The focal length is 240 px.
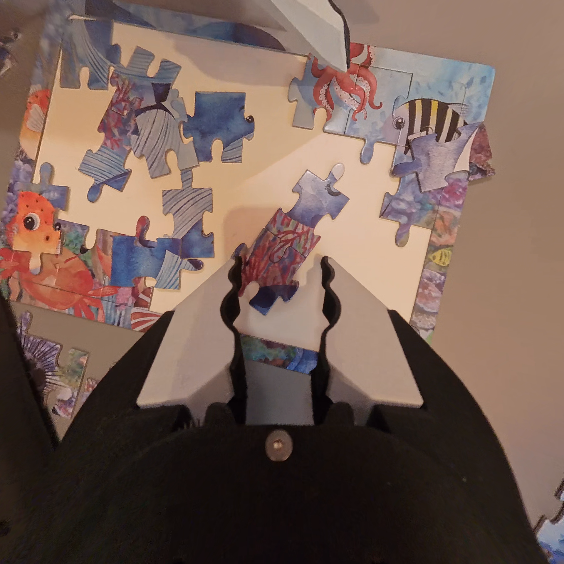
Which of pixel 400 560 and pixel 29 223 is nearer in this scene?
pixel 400 560

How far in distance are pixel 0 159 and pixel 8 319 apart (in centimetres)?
11.3

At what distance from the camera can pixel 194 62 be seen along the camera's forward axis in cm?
16.0

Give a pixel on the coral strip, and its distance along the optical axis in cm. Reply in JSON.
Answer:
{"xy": [280, 253], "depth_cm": 15.7}

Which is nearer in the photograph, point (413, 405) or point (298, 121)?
point (413, 405)

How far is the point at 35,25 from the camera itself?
0.166 metres

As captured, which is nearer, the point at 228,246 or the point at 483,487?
the point at 483,487

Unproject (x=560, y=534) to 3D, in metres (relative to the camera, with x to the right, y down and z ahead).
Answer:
(0.172, 0.155, 0.146)

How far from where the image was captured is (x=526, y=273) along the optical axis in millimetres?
148

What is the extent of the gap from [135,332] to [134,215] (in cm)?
8.1

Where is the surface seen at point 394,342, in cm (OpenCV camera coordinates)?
(3.7, 2.0, 7.9)

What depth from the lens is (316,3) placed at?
105 millimetres

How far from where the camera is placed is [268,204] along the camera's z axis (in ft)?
0.518

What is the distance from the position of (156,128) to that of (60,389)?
0.192 metres

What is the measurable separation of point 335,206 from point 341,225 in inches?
0.52

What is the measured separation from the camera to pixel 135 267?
16.1cm

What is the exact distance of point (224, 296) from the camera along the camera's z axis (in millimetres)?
98

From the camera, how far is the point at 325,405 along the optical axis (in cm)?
15.4
